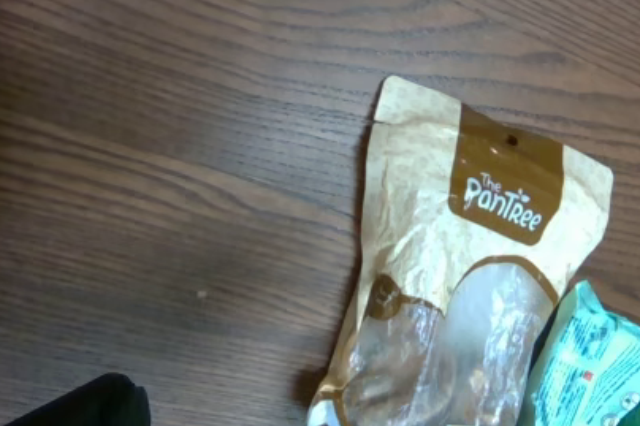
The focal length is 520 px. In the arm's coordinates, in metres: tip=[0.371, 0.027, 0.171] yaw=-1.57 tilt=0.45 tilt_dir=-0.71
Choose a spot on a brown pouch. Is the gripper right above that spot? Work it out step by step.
Brown pouch: pixel (485, 197)
Going straight down, the gripper lands at: (283, 246)
Gap right in the image ≈ 0.099 m
Gap up in the image ≈ 0.027 m
Image right, in the arm's axes = (cos(yaw), sin(yaw)) = (cos(-1.57), sin(-1.57)) = (0.001, -1.000)
Image up, in the arm's axes = (-sin(yaw), cos(yaw)) = (1.000, 0.001)
Move = gap right · image right + gap up · image up = 0.099 · (0.001, -1.000) + 0.027 · (1.000, 0.001) = (0.027, -0.099) m
New position = tip + move = (0.371, 0.027) + (0.027, -0.099) = (0.398, -0.072) m
Length of the move = √(0.027² + (-0.099)²) = 0.103 m
Lined up (within 0.02 m)? 0.103 ≥ 0.02, so no
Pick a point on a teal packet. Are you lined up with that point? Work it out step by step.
Teal packet: pixel (604, 358)
Going straight down, the gripper lands at: (283, 246)
Gap right in the image ≈ 0.178 m
Gap up in the image ≈ -0.067 m
Image right, in the arm's axes = (cos(yaw), sin(yaw)) = (cos(-1.57), sin(-1.57)) = (0.001, -1.000)
Image up, in the arm's axes = (-sin(yaw), cos(yaw)) = (1.000, 0.001)
Move = gap right · image right + gap up · image up = 0.178 · (0.001, -1.000) + (-0.067) · (1.000, 0.001) = (-0.067, -0.178) m
New position = tip + move = (0.371, 0.027) + (-0.067, -0.178) = (0.304, -0.151) m
Length of the move = √((-0.067)² + (-0.178)²) = 0.190 m
Lined up (within 0.02 m)? 0.190 ≥ 0.02, so no
